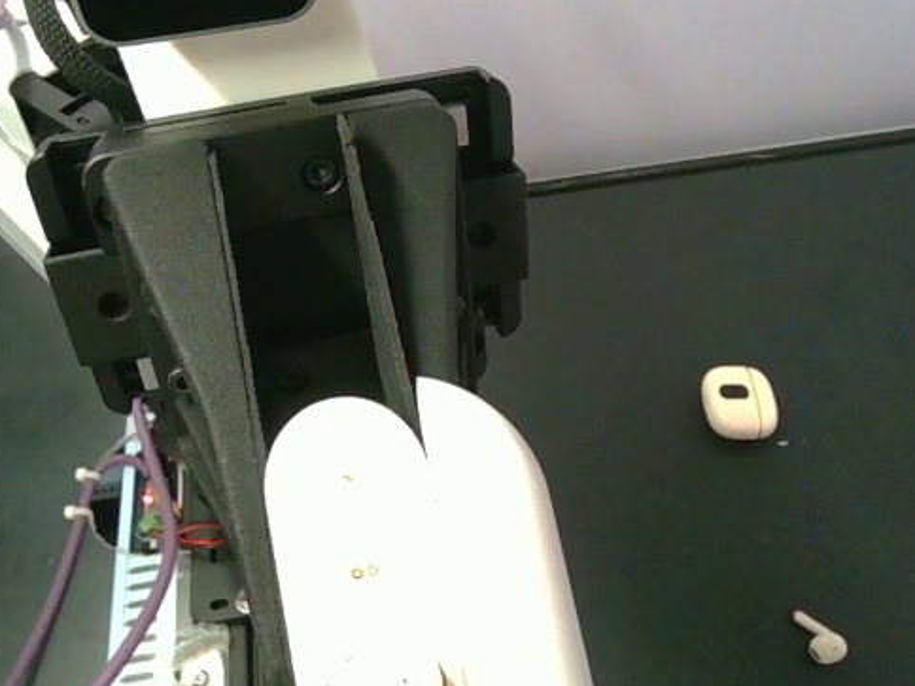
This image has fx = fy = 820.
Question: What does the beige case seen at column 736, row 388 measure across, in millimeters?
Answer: 46

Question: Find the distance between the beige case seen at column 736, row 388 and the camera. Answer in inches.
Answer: 21.5

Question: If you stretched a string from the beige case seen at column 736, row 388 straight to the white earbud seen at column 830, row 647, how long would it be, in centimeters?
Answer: 16.7

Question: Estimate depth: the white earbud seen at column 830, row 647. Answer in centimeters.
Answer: 44.4

